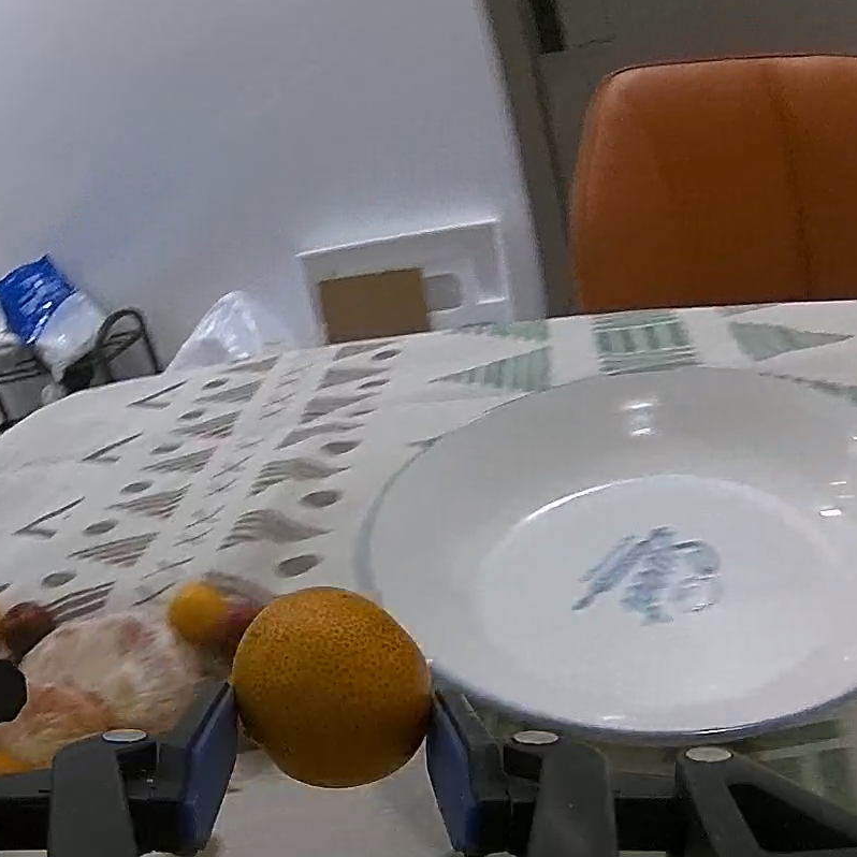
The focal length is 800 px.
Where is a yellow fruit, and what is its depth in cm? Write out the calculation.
Location: (334, 690)
Endpoints: (267, 752), (396, 623)
Apparent size = sqrt((396 - 267)^2 + (752 - 623)^2) = 182 px
Real size ≈ 3.0 cm
Depth = focal length * real size / apparent size = 800 * 3.0 / 182 = 13.2 cm
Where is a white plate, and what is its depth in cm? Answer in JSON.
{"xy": [686, 553], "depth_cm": 27.7}
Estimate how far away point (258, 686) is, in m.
0.127
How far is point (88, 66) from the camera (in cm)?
166.9
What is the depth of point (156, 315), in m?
1.990
